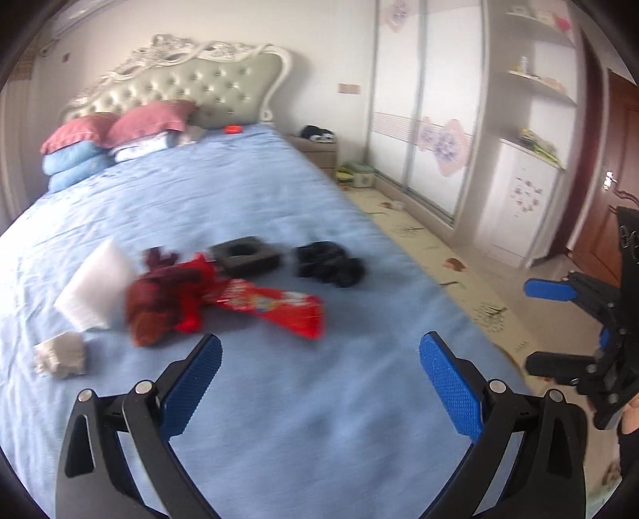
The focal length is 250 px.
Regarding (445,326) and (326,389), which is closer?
(326,389)

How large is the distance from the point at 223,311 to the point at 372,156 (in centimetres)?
217.2

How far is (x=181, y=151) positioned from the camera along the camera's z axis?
1.005 meters

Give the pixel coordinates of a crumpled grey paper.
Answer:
(62,355)

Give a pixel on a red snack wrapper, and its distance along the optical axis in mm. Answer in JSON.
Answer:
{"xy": [276, 308], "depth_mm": 208}

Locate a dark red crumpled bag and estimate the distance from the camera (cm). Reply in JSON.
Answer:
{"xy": [160, 304], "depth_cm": 17.7}

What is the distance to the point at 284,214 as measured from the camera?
0.413m

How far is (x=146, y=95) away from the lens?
3.785 feet

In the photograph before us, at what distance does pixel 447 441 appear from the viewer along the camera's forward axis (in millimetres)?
128

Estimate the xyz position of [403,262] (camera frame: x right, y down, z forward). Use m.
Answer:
(0.112, -0.006, 0.322)

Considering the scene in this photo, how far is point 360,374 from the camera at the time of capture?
0.181 m

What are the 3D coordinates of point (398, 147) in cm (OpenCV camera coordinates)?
(59.4, -92.9, 167.7)

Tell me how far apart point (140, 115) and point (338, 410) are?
68.33 inches

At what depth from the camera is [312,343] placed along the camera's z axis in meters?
0.205

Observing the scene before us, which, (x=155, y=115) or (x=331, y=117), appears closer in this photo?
(x=155, y=115)

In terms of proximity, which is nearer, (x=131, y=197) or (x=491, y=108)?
(x=131, y=197)

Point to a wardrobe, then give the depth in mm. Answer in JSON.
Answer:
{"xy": [419, 120], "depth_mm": 1385}

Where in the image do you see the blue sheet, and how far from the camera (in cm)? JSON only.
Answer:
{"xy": [280, 399], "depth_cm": 16.0}

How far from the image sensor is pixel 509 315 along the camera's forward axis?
3.012ft

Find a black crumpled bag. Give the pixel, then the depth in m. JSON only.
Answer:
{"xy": [330, 264], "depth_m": 0.249}

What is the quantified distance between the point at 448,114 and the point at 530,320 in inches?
49.56

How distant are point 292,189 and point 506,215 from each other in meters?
1.318

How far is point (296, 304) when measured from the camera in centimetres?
21.6
